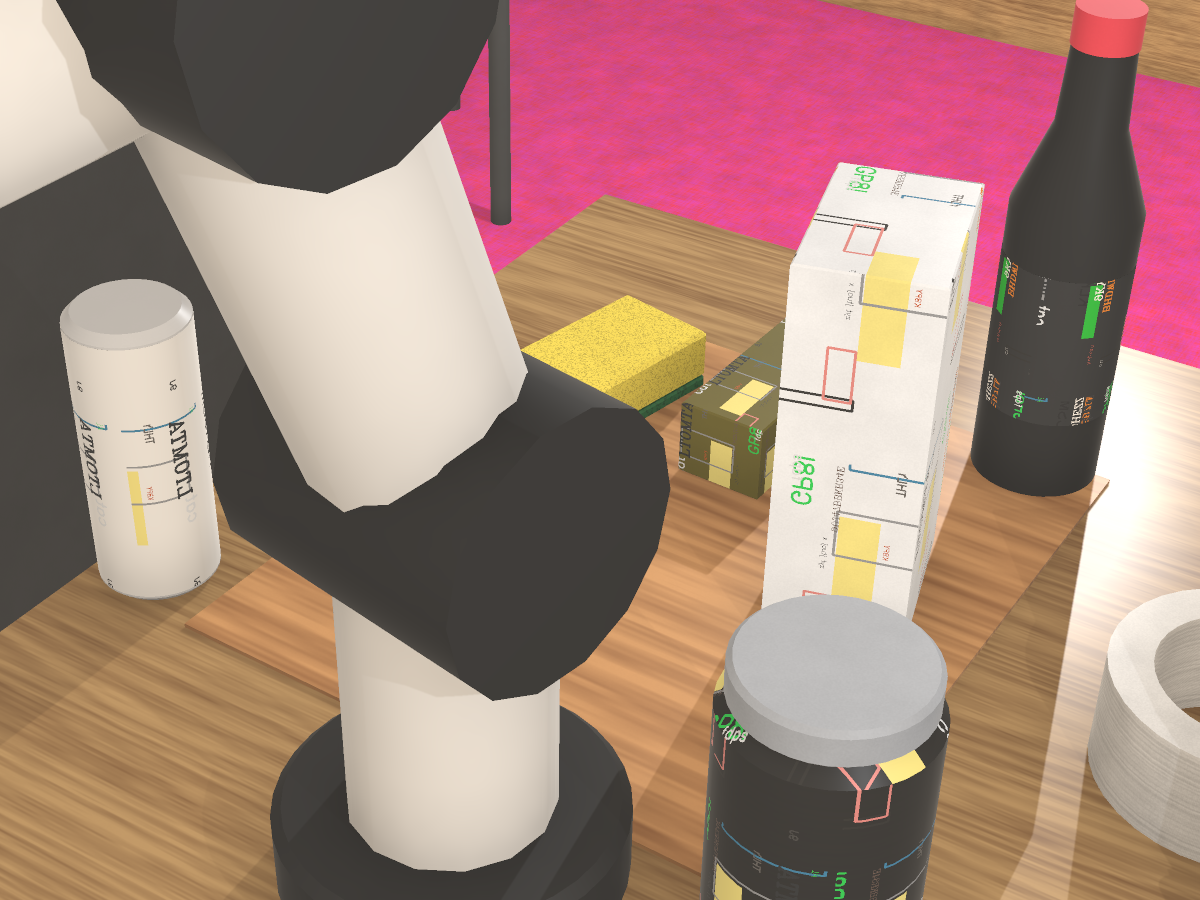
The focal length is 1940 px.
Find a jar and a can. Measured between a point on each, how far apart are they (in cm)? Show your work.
Jar: pixel (824, 755), depth ≈ 58.6 cm
Can: pixel (142, 436), depth ≈ 79.3 cm
Offset in the image plane ≈ 27.2 cm
Depth offset = 79.3 - 58.6 = 20.7 cm
Straight-line distance = sqrt(offset in the image plane^2 + depth offset^2) = sqrt(27.2^2 + 20.7^2) = 34.2 cm
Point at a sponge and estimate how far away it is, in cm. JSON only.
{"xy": [629, 354], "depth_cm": 95.6}
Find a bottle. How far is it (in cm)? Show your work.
Location: (1066, 270)
Edge pixels: (1004, 232), (1137, 258)
Apparent size = sqrt((1137 - 1004)^2 + (258 - 232)^2) = 136 px
True size ≈ 5.9 cm
Distance from the camera = focal length * true size / apparent size = 1940 * 5.9 / 136 = 84.2 cm
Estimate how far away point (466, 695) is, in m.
0.623
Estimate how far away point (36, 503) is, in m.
1.149
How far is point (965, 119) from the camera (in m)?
2.955
